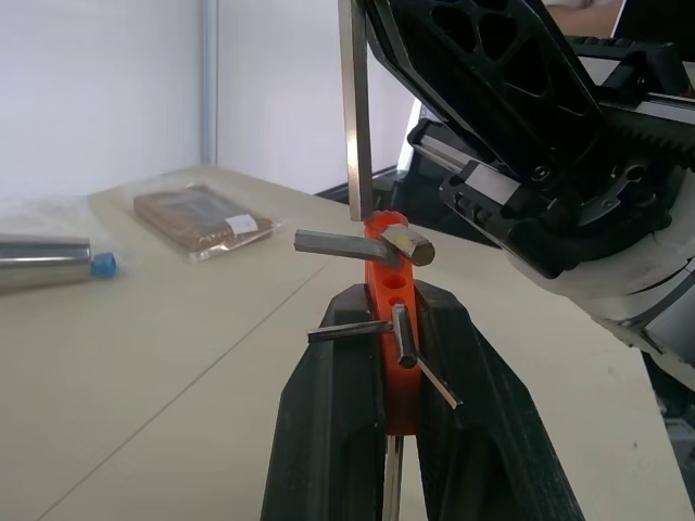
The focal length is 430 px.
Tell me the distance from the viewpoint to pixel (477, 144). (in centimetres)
about 11.6 cm
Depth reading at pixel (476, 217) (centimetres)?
about 12.4 cm
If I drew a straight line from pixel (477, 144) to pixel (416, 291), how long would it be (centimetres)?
about 5.3 cm
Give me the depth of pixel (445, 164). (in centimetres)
about 14.1 cm
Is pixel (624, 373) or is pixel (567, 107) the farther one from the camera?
pixel (624, 373)
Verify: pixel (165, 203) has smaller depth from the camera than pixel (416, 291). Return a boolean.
false
